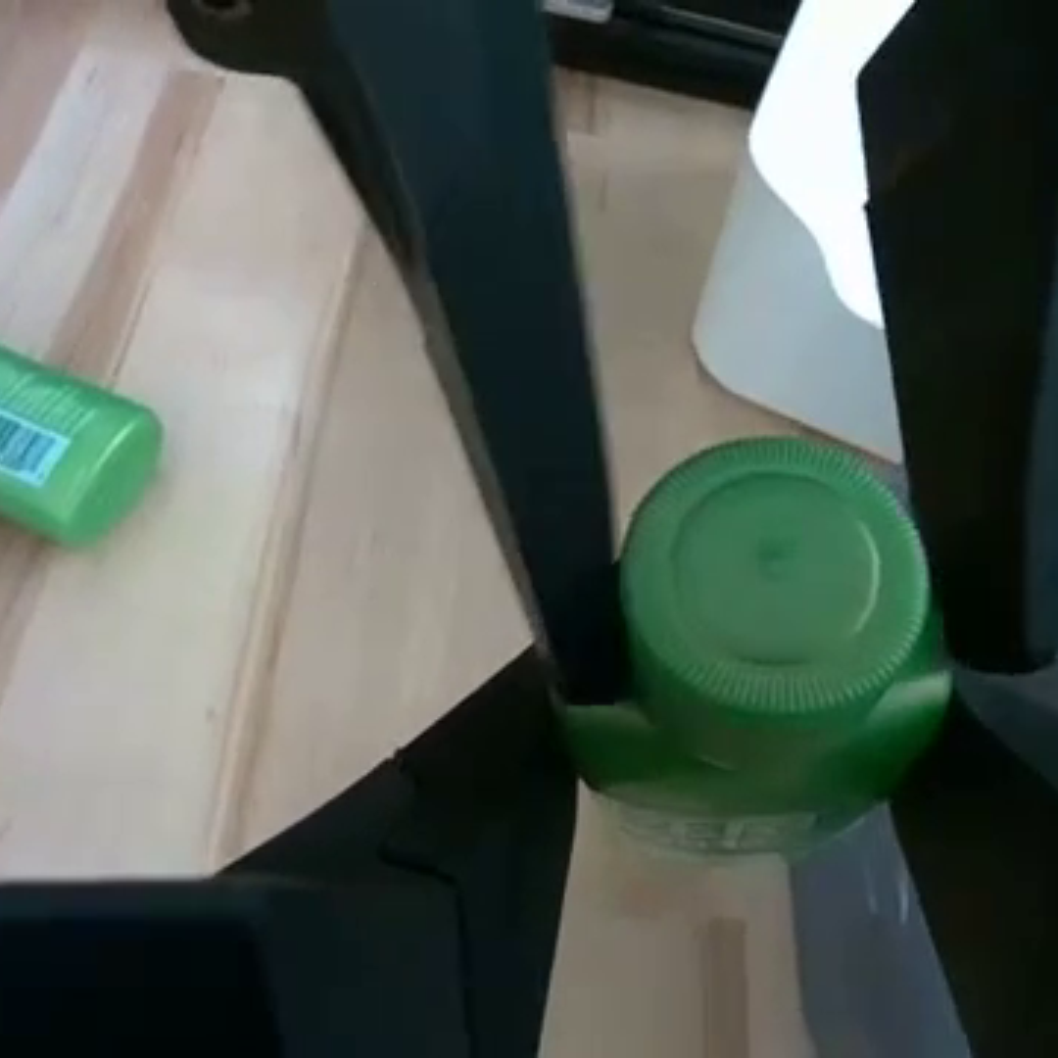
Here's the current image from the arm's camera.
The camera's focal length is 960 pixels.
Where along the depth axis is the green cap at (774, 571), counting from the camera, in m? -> The camera sees the green cap at (774, 571) at a depth of 0.081 m.
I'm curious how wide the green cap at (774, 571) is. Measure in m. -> In reality, the green cap at (774, 571) is 0.025 m wide.
